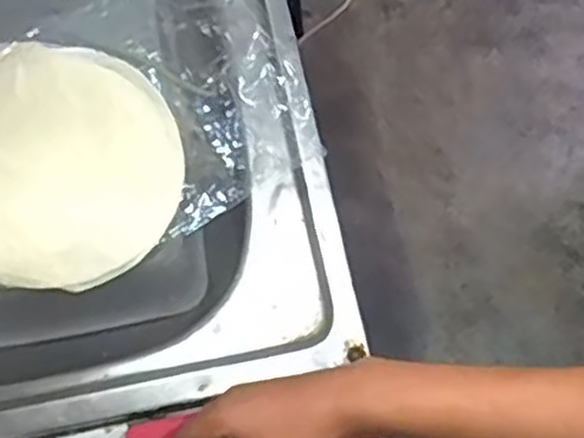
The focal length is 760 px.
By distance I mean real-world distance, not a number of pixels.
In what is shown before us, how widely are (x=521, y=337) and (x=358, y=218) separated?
0.393m

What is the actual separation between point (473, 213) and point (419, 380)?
1127 mm

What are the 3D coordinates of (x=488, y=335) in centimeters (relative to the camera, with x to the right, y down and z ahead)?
(37.8, 22.4, 143.1)

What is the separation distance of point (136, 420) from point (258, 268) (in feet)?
0.504

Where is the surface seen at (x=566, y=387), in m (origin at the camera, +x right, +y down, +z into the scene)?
(0.149, 0.091, 0.400)

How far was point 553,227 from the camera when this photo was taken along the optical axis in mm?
1502

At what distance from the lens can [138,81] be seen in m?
0.621

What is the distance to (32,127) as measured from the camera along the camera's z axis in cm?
60.8

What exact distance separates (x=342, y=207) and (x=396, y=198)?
0.115 m

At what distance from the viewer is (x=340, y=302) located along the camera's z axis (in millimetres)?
604

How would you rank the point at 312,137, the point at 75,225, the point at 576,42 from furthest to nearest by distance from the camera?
the point at 576,42, the point at 312,137, the point at 75,225

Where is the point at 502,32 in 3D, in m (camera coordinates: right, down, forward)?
(0.474, -0.418, 1.697)

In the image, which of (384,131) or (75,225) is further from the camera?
(384,131)

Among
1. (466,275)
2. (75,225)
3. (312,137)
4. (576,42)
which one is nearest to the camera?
(75,225)

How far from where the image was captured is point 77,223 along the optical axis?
1.905 ft

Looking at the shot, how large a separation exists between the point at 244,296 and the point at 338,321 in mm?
81

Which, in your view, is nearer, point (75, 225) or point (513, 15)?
point (75, 225)

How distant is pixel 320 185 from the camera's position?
64.4cm

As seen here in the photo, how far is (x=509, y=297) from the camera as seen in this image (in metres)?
1.447

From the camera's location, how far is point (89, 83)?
2.042 ft

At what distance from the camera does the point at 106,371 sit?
0.592 metres

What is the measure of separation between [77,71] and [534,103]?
4.039 feet

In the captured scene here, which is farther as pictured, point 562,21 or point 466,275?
point 562,21
